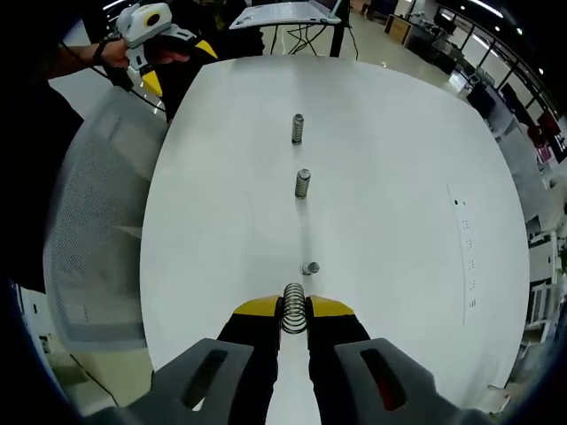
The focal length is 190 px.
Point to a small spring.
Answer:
[292,306]

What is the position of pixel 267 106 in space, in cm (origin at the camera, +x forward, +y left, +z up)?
(31.7, 4.4, 21.2)

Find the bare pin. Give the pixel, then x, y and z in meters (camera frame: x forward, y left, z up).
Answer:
(310, 268), at (0.177, -0.019, -0.051)

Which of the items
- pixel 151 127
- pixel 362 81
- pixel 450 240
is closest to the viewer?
pixel 450 240

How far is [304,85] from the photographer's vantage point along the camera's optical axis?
1.132ft

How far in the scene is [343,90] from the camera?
347mm

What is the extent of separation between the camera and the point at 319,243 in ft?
0.794

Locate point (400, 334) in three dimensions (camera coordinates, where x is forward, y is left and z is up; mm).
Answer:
(203, -164, -176)

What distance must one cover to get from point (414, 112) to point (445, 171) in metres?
0.175

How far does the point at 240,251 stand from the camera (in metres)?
0.235

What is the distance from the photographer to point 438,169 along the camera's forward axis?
0.295m

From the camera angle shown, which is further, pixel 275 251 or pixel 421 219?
pixel 421 219

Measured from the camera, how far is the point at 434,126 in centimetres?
34.0

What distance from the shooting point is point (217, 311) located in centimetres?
20.9

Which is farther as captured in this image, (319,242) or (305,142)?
(305,142)

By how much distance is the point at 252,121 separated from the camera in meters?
0.303

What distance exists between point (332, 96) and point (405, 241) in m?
0.321

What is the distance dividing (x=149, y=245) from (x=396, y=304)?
1.253 feet

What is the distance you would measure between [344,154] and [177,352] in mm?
408
